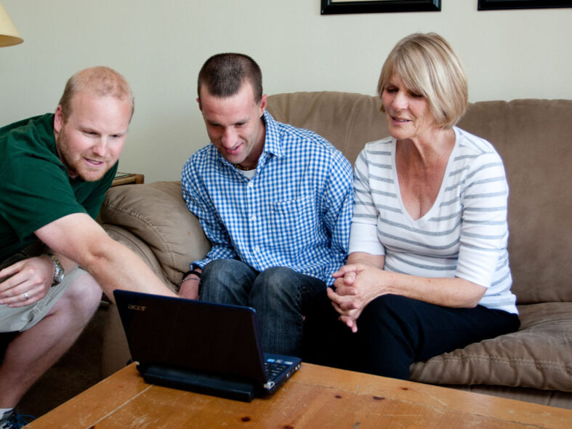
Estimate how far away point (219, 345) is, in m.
1.12
